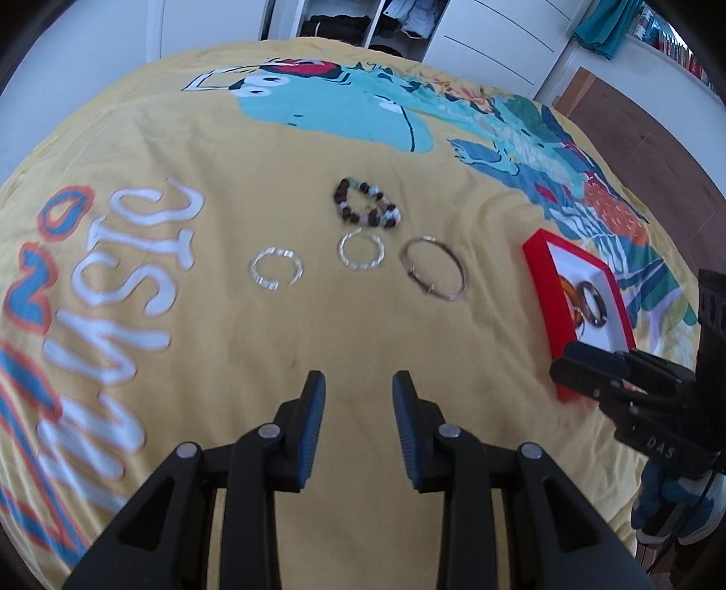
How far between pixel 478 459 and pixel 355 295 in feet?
0.533

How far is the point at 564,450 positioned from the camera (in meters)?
0.189

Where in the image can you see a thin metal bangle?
(434, 268)

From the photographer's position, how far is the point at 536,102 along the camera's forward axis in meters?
0.718

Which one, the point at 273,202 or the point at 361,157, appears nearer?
the point at 273,202

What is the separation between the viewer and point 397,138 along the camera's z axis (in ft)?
1.156

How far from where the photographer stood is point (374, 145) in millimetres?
320

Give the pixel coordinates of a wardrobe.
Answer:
(363,22)

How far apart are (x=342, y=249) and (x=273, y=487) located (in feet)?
0.637

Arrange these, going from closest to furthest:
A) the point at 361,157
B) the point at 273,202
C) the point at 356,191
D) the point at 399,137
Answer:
the point at 273,202 → the point at 356,191 → the point at 361,157 → the point at 399,137

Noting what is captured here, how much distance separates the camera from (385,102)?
428 millimetres

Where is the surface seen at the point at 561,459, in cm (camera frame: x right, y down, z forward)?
(19.4, 14.8, 18.4)

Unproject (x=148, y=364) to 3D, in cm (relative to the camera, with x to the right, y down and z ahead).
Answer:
(-13.4, 3.7, 13.7)

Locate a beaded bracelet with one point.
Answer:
(366,208)

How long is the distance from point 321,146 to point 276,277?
19.0cm

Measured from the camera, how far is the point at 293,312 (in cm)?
19.1

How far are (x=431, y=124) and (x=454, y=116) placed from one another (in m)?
0.139

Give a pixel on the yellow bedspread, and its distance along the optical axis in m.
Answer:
[272, 344], 0.174 m

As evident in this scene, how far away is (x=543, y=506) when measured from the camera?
0.043m

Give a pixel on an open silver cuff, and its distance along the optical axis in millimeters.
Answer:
[275, 268], 204 millimeters

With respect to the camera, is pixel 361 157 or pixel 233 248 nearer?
pixel 233 248

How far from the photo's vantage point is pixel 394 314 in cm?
21.4

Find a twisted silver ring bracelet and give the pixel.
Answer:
(361, 250)
